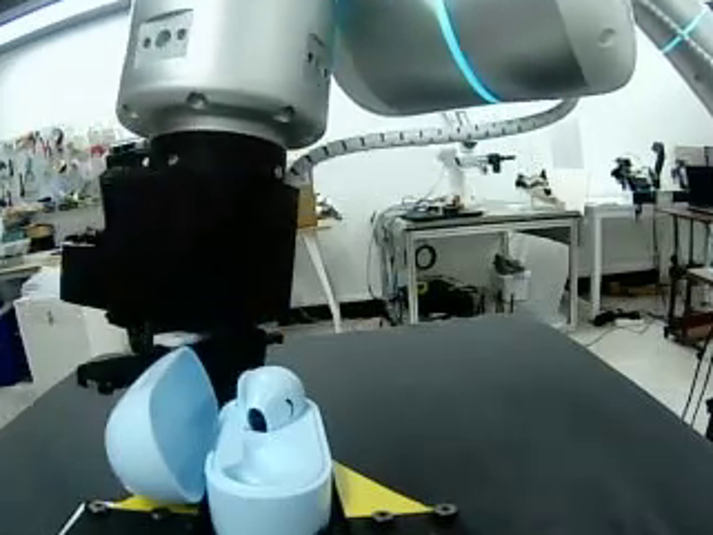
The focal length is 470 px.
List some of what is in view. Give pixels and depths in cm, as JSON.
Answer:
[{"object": "case", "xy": [272, 498], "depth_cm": 7.6}]

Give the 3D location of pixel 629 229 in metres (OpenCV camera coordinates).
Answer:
(2.200, -0.319, 3.287)

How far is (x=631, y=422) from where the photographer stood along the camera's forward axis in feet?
1.169

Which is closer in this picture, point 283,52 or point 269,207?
point 283,52

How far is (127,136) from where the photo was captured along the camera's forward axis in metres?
2.897

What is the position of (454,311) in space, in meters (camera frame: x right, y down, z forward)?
(0.601, 0.264, 2.819)

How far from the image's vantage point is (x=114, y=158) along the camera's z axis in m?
2.590

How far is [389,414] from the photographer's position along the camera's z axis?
432mm

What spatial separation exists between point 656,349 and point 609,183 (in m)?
1.325

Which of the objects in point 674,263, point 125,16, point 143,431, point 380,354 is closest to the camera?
point 143,431

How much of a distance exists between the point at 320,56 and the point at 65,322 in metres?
2.210

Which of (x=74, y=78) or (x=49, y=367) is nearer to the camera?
(x=49, y=367)

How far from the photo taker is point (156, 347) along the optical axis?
171 mm

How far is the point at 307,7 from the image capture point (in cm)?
17.4

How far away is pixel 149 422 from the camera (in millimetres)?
78

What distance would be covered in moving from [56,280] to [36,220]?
4.687 feet

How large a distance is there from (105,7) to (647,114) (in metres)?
4.150

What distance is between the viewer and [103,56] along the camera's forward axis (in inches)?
111.42
